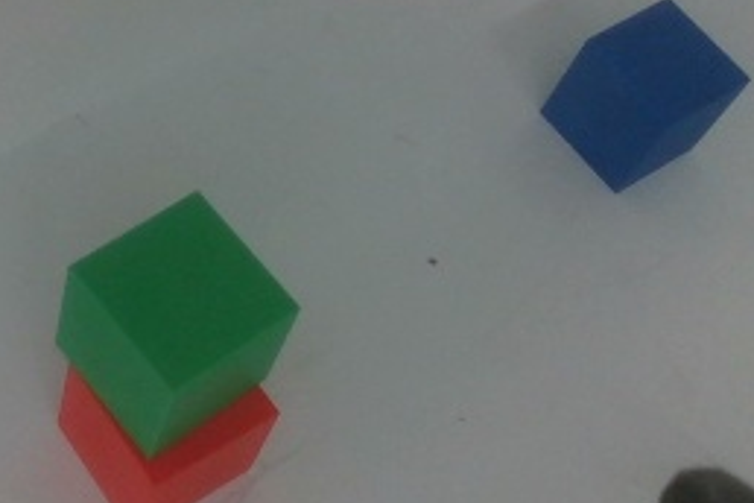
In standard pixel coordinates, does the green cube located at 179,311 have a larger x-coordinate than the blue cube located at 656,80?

no

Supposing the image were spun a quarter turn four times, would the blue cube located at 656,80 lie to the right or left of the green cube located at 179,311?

right

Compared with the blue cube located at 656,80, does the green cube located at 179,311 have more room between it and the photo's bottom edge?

no

